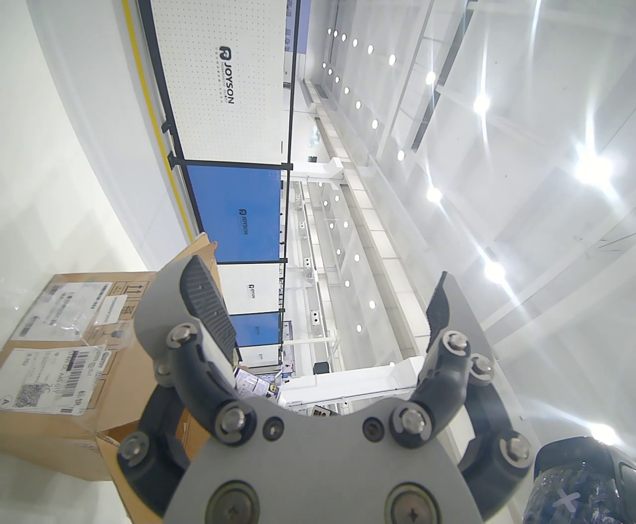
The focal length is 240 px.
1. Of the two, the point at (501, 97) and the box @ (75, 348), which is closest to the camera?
box @ (75, 348)
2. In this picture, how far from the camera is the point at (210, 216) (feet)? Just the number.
9.0
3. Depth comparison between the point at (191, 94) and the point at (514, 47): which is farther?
point at (514, 47)
